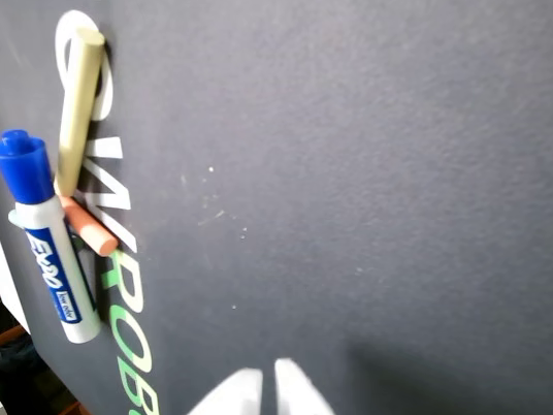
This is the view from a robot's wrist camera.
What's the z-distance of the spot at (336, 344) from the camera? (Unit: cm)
9.8 cm
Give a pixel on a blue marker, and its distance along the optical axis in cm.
(47, 240), 15.0 cm
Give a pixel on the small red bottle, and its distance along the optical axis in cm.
The camera can't see the small red bottle from here.
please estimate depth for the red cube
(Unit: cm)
There isn't a red cube in this view.
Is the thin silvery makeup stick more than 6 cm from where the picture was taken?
I can't tell, because I don't see any thin silvery makeup stick.
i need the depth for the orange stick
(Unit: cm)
15.5 cm
